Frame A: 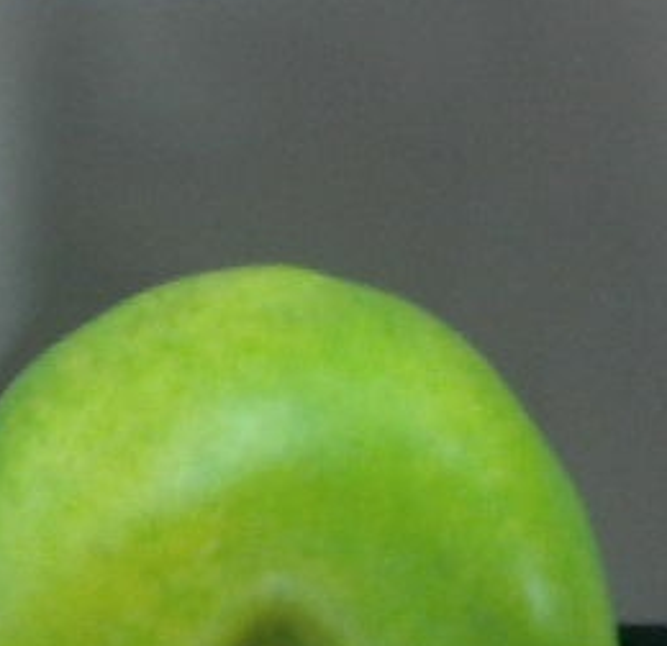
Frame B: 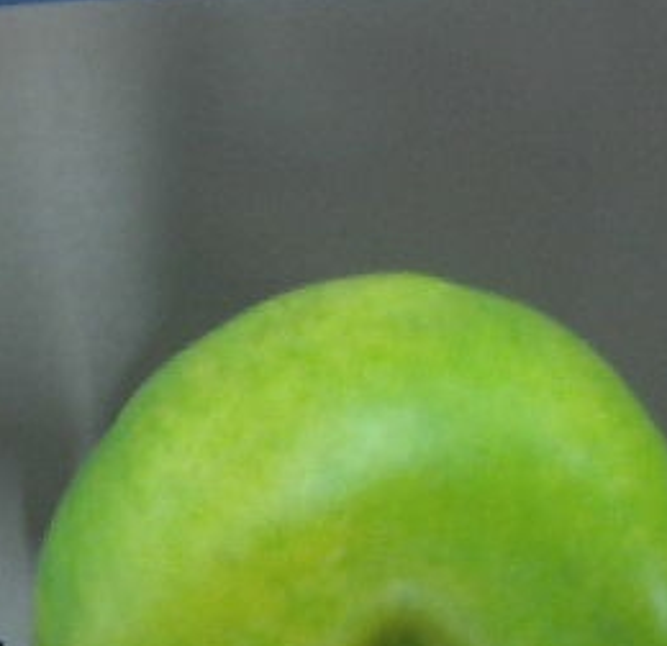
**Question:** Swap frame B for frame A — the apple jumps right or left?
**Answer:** Left.

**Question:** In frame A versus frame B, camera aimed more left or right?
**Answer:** Right.

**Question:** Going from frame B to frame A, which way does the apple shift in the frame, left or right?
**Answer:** Left.

